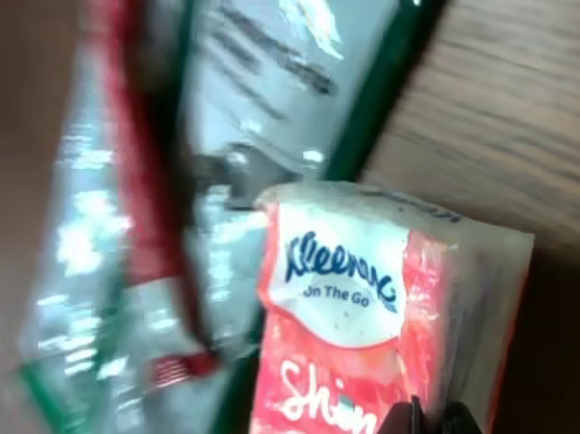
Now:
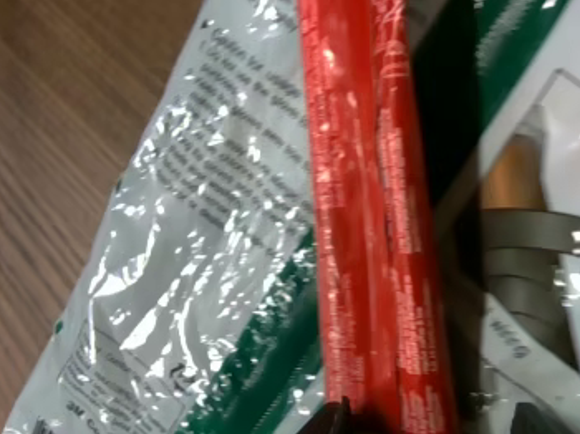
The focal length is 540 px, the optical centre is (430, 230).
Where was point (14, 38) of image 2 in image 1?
[49, 154]
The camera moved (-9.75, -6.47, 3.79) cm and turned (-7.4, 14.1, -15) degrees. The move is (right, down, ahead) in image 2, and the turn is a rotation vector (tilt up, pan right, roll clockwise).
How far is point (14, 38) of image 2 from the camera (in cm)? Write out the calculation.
Same point in image 1: (49, 154)
Lens distortion: too large to triangulate
Depth by eye: about 16.5 cm
